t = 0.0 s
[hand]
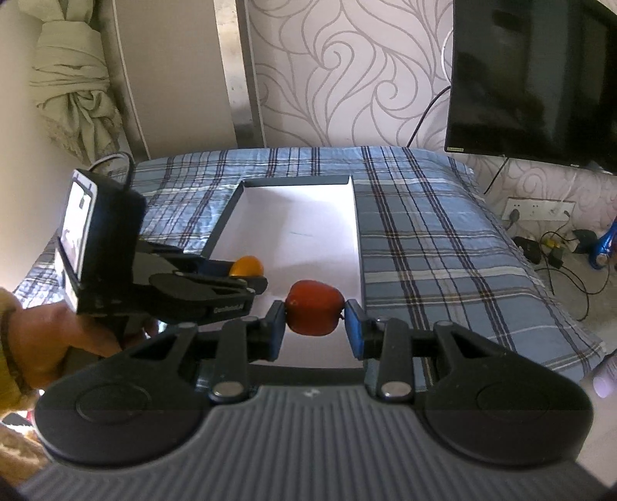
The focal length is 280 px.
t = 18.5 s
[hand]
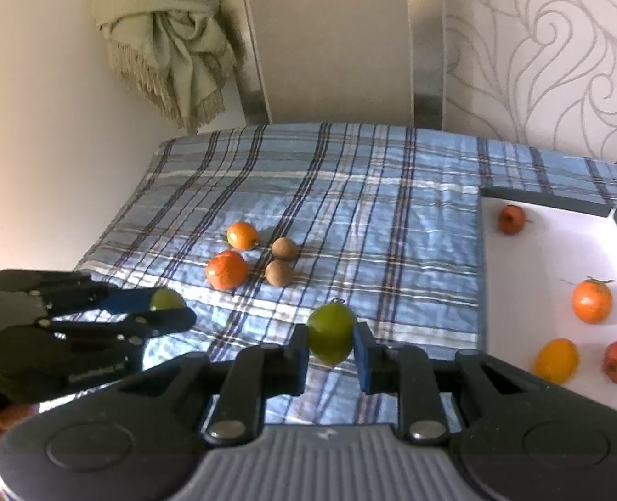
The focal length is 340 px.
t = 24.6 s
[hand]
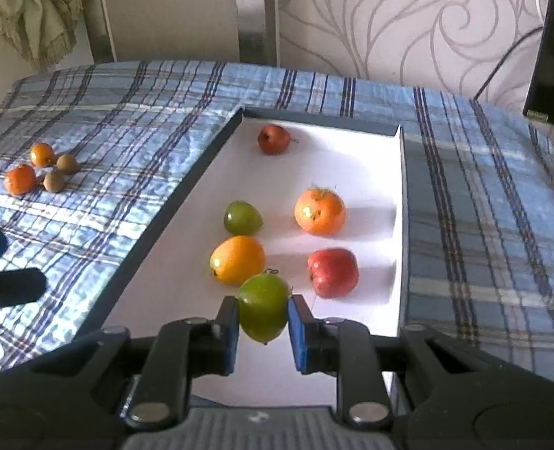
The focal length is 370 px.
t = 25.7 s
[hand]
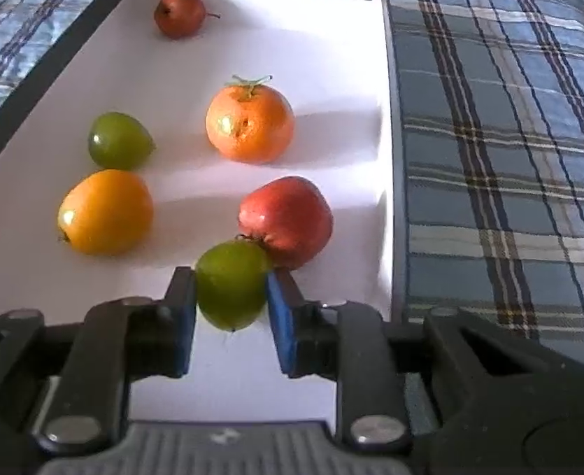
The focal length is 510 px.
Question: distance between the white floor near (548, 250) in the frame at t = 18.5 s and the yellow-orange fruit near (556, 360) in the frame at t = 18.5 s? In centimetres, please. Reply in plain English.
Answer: Straight-line distance, the white floor near (548, 250) in the frame at t = 18.5 s to the yellow-orange fruit near (556, 360) in the frame at t = 18.5 s: 15.4 cm.

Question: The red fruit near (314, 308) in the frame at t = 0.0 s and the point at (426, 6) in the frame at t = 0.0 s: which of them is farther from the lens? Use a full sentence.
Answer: Of the red fruit near (314, 308) in the frame at t = 0.0 s and the point at (426, 6) in the frame at t = 0.0 s, the one farther from the camera is the point at (426, 6) in the frame at t = 0.0 s.

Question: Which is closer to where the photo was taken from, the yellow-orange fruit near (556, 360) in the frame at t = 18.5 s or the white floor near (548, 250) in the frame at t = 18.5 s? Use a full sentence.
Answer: Depth-wise, of the yellow-orange fruit near (556, 360) in the frame at t = 18.5 s and the white floor near (548, 250) in the frame at t = 18.5 s, the nearer is the yellow-orange fruit.

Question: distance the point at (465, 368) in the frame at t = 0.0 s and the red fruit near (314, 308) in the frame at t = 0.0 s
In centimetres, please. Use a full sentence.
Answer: Measured point to point, the point at (465, 368) in the frame at t = 0.0 s and the red fruit near (314, 308) in the frame at t = 0.0 s are 8.6 cm apart.

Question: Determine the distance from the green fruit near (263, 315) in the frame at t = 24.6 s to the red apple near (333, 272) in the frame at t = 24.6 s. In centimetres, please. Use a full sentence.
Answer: Taking depth into account, the green fruit near (263, 315) in the frame at t = 24.6 s and the red apple near (333, 272) in the frame at t = 24.6 s are 11.0 cm apart.

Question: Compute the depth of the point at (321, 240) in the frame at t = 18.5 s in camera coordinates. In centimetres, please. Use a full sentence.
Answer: The camera is separated from the point at (321, 240) in the frame at t = 18.5 s by 35.8 cm.

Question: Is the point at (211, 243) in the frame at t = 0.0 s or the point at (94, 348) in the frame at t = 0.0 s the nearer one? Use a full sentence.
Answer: Between the point at (211, 243) in the frame at t = 0.0 s and the point at (94, 348) in the frame at t = 0.0 s, the one more in the foreground is the point at (94, 348) in the frame at t = 0.0 s.

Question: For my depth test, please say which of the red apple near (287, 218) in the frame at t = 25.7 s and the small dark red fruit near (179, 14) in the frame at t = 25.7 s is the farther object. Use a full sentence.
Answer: Between the red apple near (287, 218) in the frame at t = 25.7 s and the small dark red fruit near (179, 14) in the frame at t = 25.7 s, the more distant from the lens is the small dark red fruit.

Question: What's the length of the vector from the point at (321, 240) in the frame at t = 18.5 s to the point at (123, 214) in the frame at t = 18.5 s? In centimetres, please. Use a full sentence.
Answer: The distance of the point at (321, 240) in the frame at t = 18.5 s from the point at (123, 214) in the frame at t = 18.5 s is about 34.8 cm.

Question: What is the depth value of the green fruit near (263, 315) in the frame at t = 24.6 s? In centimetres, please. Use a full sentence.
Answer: The green fruit near (263, 315) in the frame at t = 24.6 s lies at roughly 13.5 cm from the camera.

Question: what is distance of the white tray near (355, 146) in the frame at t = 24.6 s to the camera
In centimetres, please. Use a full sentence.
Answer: In camera coordinates, the white tray near (355, 146) in the frame at t = 24.6 s has a depth of 37.8 cm.

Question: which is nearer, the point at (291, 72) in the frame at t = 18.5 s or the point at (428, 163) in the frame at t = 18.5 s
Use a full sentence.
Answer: Checking the point at (291, 72) in the frame at t = 18.5 s against the point at (428, 163) in the frame at t = 18.5 s, the one with less depth is the point at (428, 163) in the frame at t = 18.5 s.

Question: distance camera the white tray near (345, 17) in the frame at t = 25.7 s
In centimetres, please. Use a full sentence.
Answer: The white tray near (345, 17) in the frame at t = 25.7 s sits 30.8 cm from the camera.

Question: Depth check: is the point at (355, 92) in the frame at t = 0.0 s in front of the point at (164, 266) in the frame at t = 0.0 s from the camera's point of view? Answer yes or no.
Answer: No.

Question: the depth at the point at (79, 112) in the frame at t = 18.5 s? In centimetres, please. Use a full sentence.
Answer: In camera coordinates, the point at (79, 112) in the frame at t = 18.5 s has a depth of 46.3 cm.

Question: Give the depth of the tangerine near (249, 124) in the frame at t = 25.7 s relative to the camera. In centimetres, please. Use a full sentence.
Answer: The range from the camera to the tangerine near (249, 124) in the frame at t = 25.7 s is 22.0 cm.

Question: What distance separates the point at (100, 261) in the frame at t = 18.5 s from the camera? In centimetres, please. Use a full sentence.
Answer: The point at (100, 261) in the frame at t = 18.5 s lies at roughly 39.2 cm from the camera.

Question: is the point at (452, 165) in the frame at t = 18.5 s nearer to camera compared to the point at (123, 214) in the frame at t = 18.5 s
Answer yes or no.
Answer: Yes.

